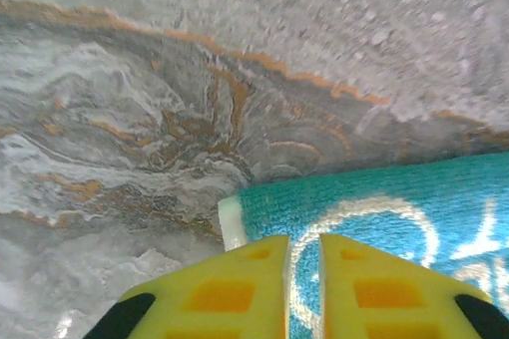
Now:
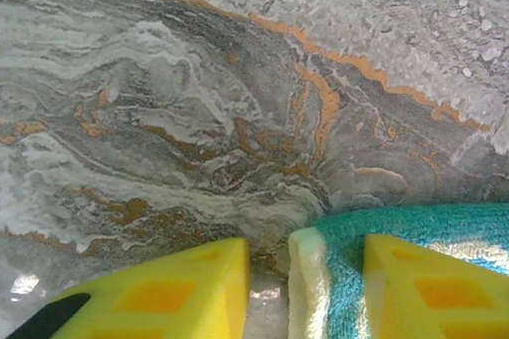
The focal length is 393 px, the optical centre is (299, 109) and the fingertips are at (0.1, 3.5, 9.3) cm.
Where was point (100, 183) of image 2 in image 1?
[62, 170]
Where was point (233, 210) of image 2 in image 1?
[170, 184]
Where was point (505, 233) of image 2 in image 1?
[404, 187]
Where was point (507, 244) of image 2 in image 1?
[408, 196]
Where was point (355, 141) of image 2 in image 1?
[266, 120]
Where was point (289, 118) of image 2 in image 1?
[207, 106]
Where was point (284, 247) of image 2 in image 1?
[217, 212]
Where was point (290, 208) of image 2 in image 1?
[218, 180]
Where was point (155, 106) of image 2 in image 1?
[98, 106]
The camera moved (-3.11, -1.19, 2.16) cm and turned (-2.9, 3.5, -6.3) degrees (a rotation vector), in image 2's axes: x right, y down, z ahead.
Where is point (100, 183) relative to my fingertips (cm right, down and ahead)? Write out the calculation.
Same point in image 1: (62, 170)
Lens distortion: small
With the camera's turn undone = (62, 170) rotated by (2.9, -3.5, 6.3) degrees = (25, 123)
Shift in x = 25 - 100 = -75 px
Pixels from centre = 25 - 299 = -274 px
Depth = (focal length * move right - pixels from centre * move ahead) / shift = (393 * (-3.11) - (-274) * 2.16) / (-75) = (-1222.23 - (-591.84)) / (-75) = -630.39 / (-75) = 8.4 cm
Right of the camera = (x - centre x) * depth / focal length = (100 - 299) * 8.4 / 393 = -4.3 cm
Down from the camera = (y - centre y) * depth / focal length = (183 - 109) * 8.4 / 393 = 1.6 cm
From the fingertips = (right, down, depth) - fingertips = (-4.3, 1.6, 8.4) - (0.1, 3.5, 9.3) = (-4.4, -1.9, -0.9) cm
Between the fingers? no
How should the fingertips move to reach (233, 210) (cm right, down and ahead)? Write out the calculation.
Same point in image 1: (170, 184)
Lens distortion: small
With the camera's turn undone = (170, 184) rotated by (2.9, -3.5, 6.3) degrees = (137, 149)
Shift in x = 137 - 233 = -96 px
Pixels from centre = 137 - 299 = -162 px
Depth = (focal length * move right - pixels from centre * move ahead) / shift = (393 * (-3.11) - (-162) * 2.16) / (-96) = (-1222.23 - (-349.92)) / (-96) = -872.31 / (-96) = 9.1 cm
Right of the camera = (x - centre x) * depth / focal length = (233 - 299) * 9.1 / 393 = -1.5 cm
Down from the camera = (y - centre y) * depth / focal length = (210 - 109) * 9.1 / 393 = 2.3 cm
From the fingertips = (right, down, depth) - fingertips = (-1.5, 2.3, 9.1) - (0.1, 3.5, 9.3) = (-1.6, -1.2, -0.2) cm
Between the fingers? maybe
